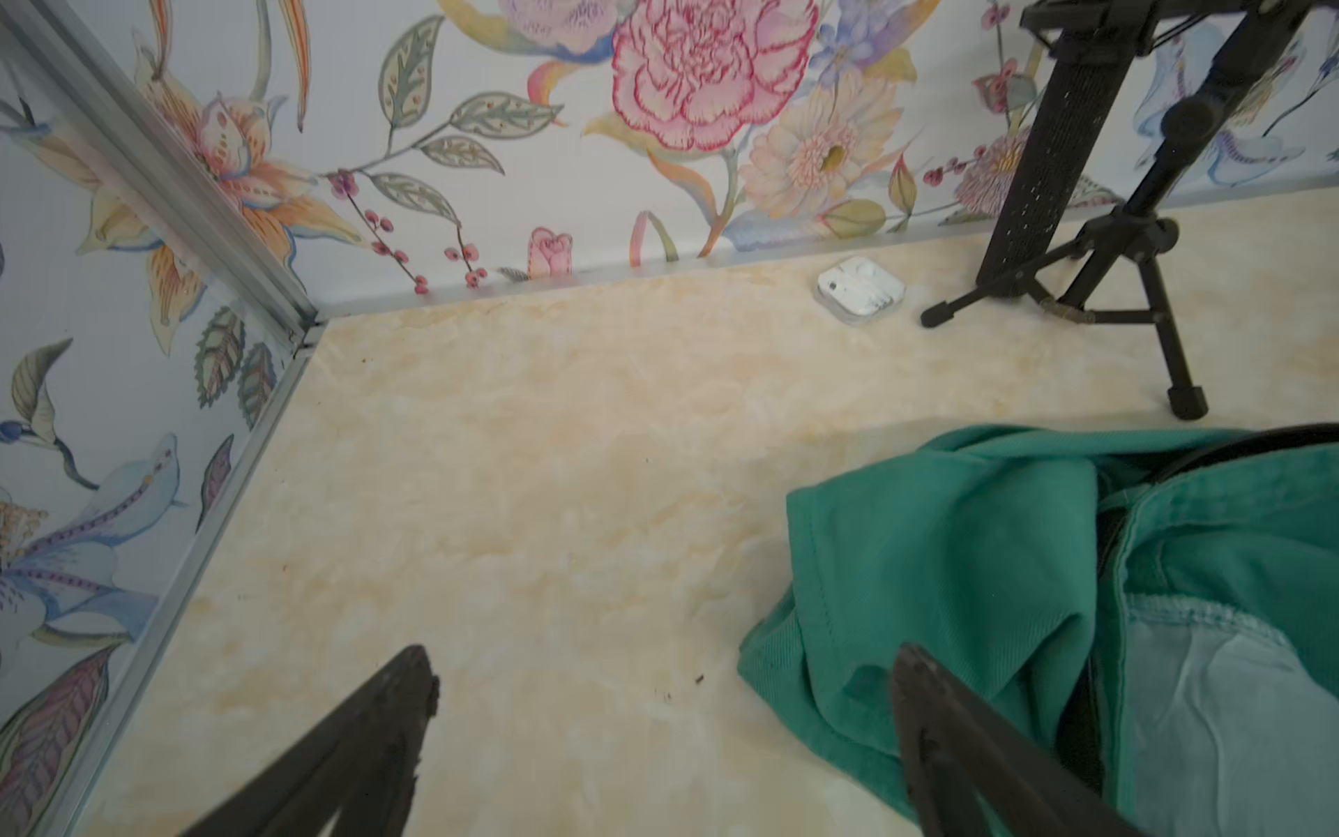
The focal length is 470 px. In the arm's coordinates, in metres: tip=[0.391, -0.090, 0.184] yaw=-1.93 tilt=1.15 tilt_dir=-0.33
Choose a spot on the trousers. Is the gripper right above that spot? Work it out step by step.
Trousers: pixel (963, 559)
Spot straight below the gripper: (691, 757)
Offset right in the picture ≈ 0.140 m
Offset up in the picture ≈ 0.071 m
Picture right, in the arm's axes = (cos(yaw), sin(yaw)) = (cos(-1.93), sin(-1.93)) = (-0.352, -0.936)
Picture up, in the arm's axes = (-sin(yaw), cos(yaw)) = (0.936, -0.352)
Move = offset right * picture right + offset up * picture up = 0.140 * (-0.352, -0.936) + 0.071 * (0.936, -0.352) = (0.017, -0.156) m
New position = tip + move = (0.391, -0.090) + (0.017, -0.156) = (0.408, -0.246) m
Distance to move = sqrt(0.017^2 + (-0.156)^2) = 0.157 m
Lined up (within 0.02 m)? 0.157 >= 0.02, so no
